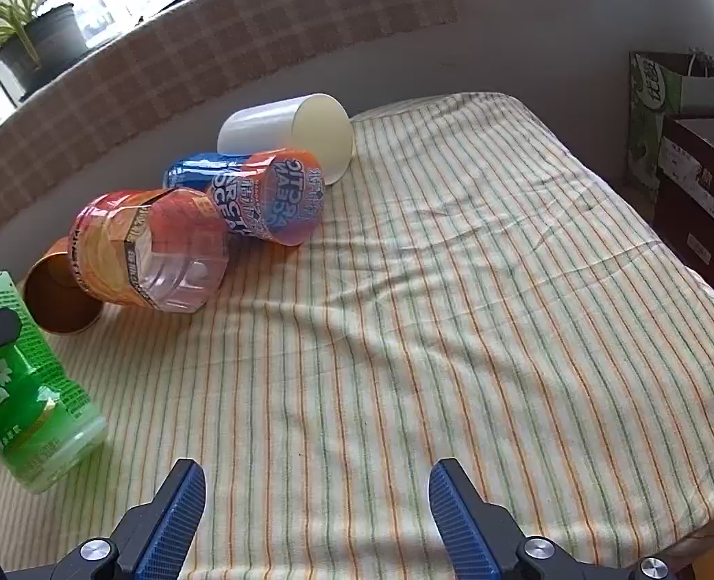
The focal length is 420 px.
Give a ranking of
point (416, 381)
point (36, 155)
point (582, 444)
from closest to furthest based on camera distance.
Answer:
1. point (582, 444)
2. point (416, 381)
3. point (36, 155)

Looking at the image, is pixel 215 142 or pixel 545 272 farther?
pixel 215 142

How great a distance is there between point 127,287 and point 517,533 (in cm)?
24.1

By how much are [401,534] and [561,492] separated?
0.213 feet

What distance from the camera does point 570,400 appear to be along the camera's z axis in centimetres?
15.9

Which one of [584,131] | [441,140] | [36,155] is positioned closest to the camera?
[441,140]

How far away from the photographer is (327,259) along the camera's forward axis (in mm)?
269

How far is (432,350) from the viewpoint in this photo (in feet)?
0.645

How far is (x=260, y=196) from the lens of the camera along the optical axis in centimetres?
24.9

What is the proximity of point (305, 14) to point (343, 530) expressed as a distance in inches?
20.06

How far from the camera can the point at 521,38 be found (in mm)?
473

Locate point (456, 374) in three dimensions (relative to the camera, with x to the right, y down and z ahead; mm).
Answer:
(45, 37, 183)

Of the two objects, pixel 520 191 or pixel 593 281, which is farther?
pixel 520 191

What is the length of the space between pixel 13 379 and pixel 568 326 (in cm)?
27.6

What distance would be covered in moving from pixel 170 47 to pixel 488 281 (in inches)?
17.73

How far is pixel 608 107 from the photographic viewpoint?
1.826 ft

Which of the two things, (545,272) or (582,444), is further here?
(545,272)

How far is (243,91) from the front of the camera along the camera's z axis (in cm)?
47.1

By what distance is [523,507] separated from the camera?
0.445 feet

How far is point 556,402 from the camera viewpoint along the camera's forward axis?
0.529 feet

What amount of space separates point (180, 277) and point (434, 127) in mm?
241

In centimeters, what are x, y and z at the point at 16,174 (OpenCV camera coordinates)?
(-47.4, -19.1, 44.4)

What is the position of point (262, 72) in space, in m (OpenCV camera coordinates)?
(-0.108, -0.271, 0.461)
